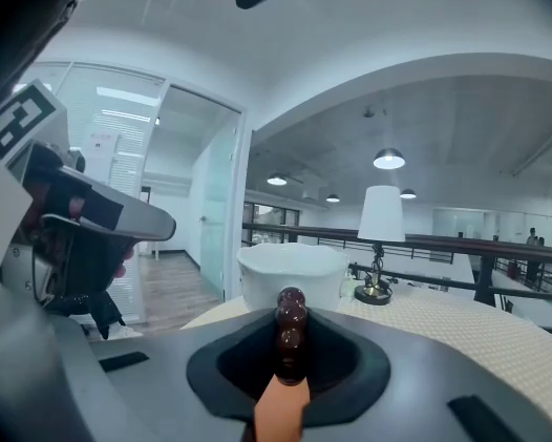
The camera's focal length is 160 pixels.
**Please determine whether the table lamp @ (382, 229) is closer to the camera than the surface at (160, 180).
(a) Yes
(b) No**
(a)

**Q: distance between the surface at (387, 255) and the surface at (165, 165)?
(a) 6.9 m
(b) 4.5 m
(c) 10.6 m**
(a)

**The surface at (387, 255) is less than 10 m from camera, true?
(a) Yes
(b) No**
(a)

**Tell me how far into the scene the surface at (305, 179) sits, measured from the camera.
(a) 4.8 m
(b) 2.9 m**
(a)

